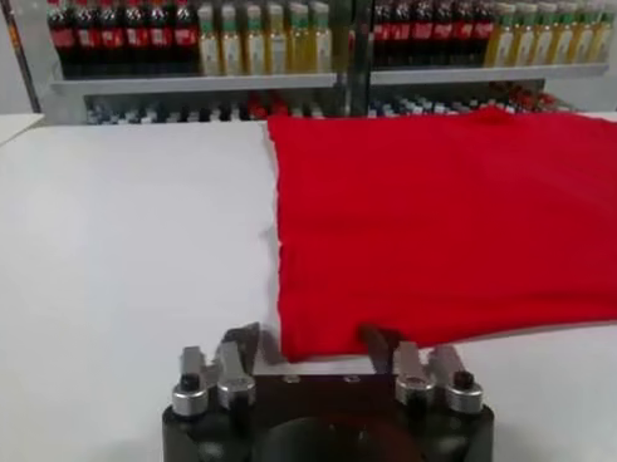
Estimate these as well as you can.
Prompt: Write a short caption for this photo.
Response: Gripper at the edge of red cloth

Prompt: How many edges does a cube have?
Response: Twelve edges

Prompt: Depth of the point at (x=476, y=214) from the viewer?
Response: Close to 364 millimetres.

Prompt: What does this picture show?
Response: A robot gripper is over a white surface with a piece of red fabric lying on it, and shelves of bottled drinks stand behind.

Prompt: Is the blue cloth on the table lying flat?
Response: It's lying flat, but it's red, not blue.

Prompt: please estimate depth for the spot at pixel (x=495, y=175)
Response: Maybe 435 millimetres.

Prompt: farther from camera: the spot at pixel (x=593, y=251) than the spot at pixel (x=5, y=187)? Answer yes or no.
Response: no

